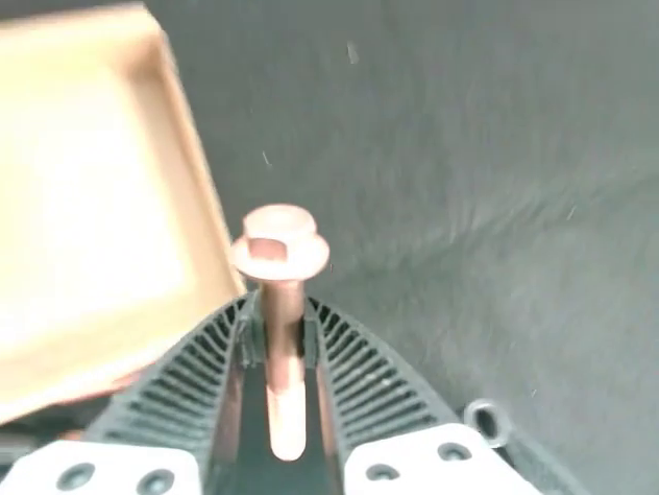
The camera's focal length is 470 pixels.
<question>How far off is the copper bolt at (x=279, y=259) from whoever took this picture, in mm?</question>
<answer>110 millimeters</answer>
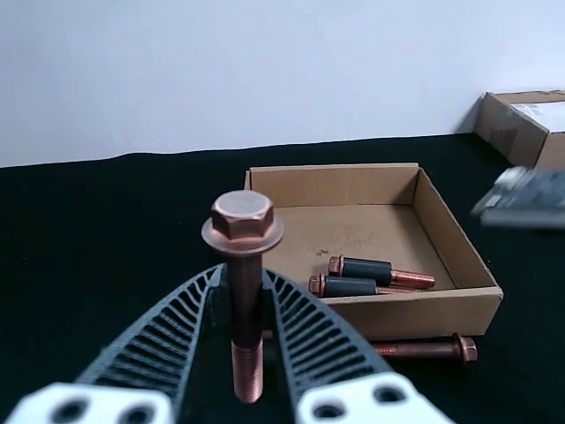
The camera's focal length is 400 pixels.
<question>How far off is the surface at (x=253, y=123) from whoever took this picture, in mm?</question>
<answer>528 millimeters</answer>
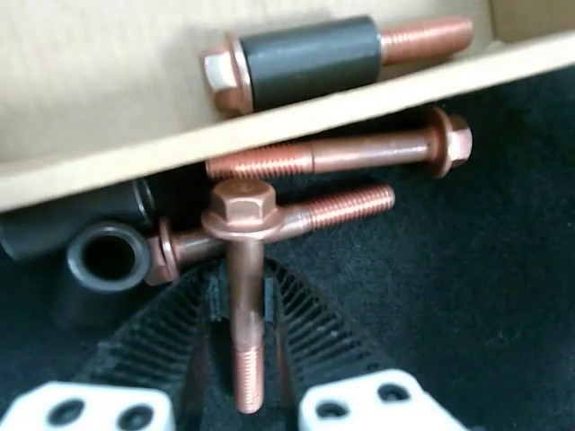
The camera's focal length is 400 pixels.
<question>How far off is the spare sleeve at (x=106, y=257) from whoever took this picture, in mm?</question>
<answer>120 millimeters</answer>
